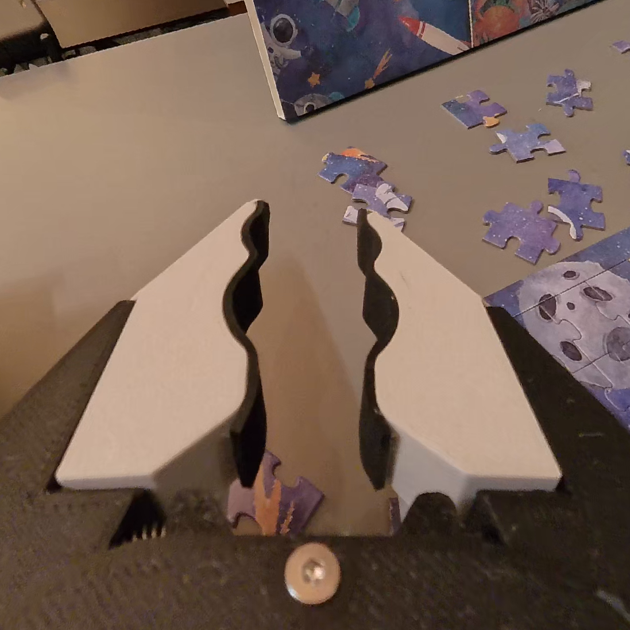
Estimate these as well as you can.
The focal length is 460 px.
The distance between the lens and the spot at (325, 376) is 20 centimetres.
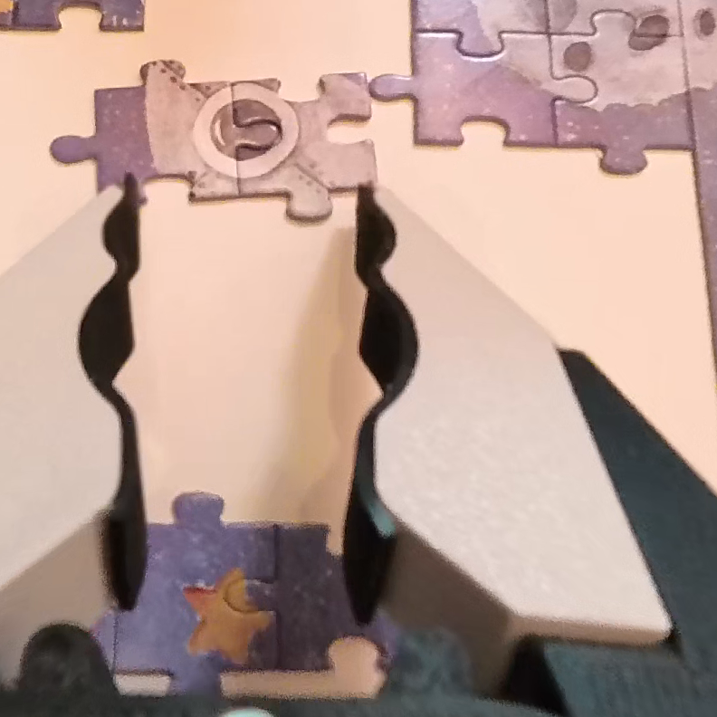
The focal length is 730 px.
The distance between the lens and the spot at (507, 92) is 17 centimetres.
